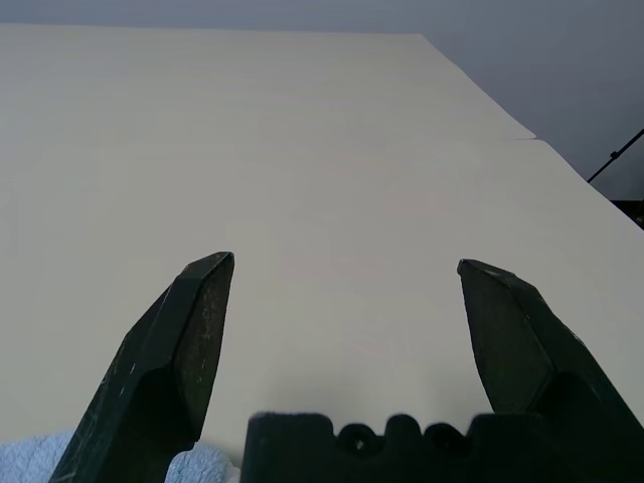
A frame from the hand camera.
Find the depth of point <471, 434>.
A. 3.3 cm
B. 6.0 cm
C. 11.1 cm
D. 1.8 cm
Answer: B
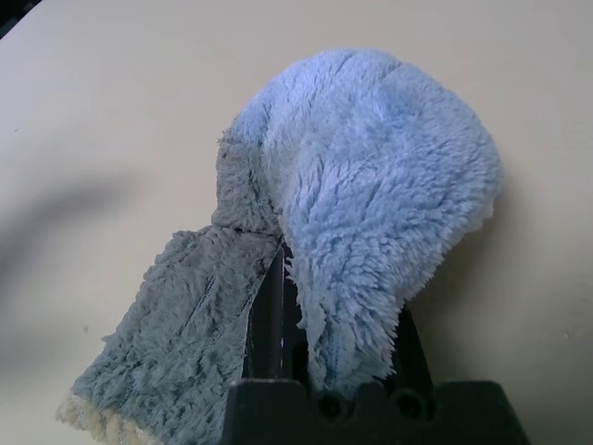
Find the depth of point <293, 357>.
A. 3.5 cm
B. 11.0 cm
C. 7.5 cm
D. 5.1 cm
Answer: C
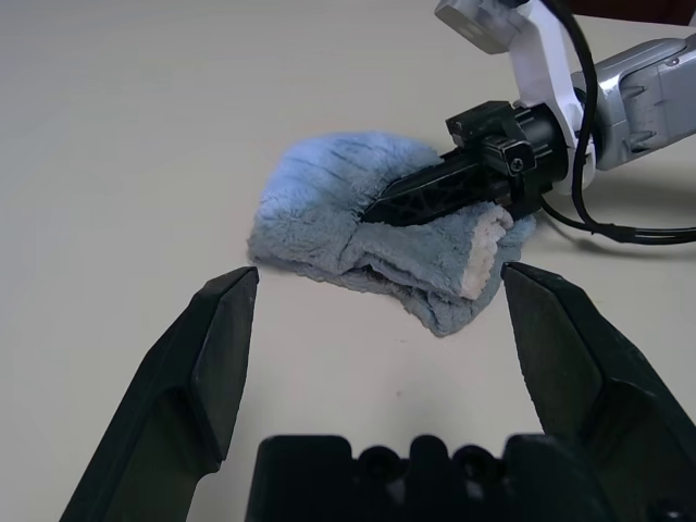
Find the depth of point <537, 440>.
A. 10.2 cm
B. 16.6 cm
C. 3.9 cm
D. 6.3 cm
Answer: D
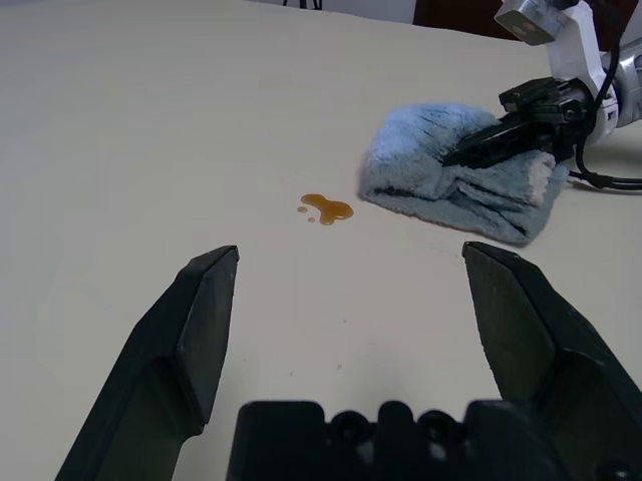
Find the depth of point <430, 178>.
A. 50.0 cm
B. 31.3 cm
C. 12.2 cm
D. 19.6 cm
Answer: B
